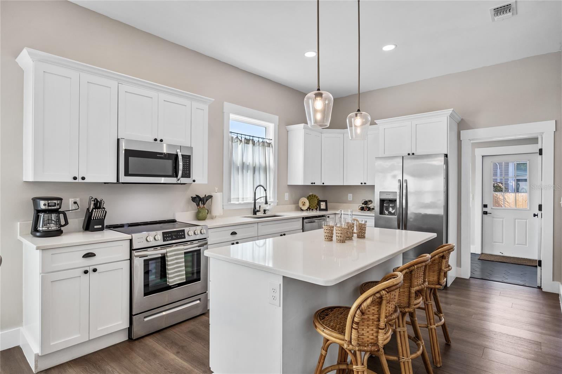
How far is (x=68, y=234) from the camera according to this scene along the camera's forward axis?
266 cm

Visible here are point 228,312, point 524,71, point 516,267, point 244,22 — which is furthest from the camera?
point 516,267

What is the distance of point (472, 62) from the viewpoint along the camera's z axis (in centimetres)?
431

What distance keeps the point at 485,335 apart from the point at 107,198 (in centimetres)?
378

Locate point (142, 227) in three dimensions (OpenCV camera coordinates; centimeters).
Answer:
(-140, 40, 312)

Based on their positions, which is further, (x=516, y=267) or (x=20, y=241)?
(x=516, y=267)

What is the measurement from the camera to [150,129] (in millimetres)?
3119

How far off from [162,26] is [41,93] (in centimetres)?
146

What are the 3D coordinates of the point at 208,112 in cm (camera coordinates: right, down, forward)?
(-92, -95, 393)

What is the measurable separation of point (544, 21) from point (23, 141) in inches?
202

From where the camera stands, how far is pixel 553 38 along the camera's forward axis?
3.59 meters

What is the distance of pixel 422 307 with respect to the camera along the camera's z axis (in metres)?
3.32

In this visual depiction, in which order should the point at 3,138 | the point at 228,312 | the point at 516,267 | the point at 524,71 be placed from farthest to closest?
1. the point at 516,267
2. the point at 524,71
3. the point at 3,138
4. the point at 228,312

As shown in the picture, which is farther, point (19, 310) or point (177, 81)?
point (177, 81)

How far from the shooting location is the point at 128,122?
2.95 metres

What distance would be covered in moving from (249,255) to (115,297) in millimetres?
1455

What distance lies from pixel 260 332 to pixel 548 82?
4739 millimetres

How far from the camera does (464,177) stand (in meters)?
4.62

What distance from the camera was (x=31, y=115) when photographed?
2432mm

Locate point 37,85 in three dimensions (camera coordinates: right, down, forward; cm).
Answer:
(-189, -79, 240)

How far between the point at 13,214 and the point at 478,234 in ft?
24.0

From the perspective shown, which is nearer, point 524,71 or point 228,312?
point 228,312

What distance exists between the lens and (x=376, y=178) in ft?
15.4
